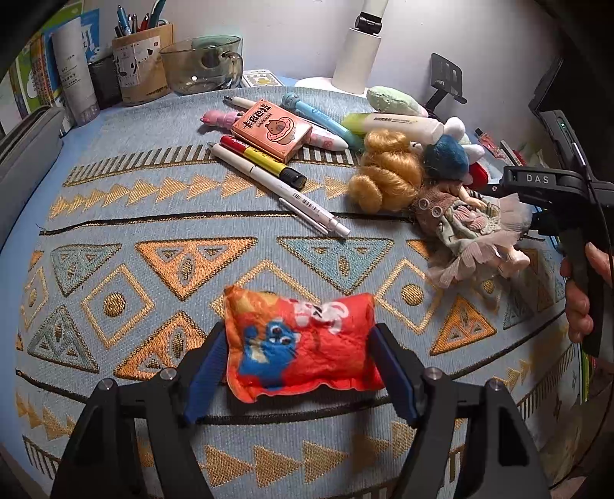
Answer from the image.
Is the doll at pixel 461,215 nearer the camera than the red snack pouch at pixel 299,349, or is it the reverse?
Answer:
red snack pouch
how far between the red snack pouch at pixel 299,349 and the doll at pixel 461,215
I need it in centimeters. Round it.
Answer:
14
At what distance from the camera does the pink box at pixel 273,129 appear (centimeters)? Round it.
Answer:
17
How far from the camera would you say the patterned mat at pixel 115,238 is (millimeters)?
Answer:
131
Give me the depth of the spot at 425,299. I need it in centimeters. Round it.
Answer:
15
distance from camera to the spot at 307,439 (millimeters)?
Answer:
101
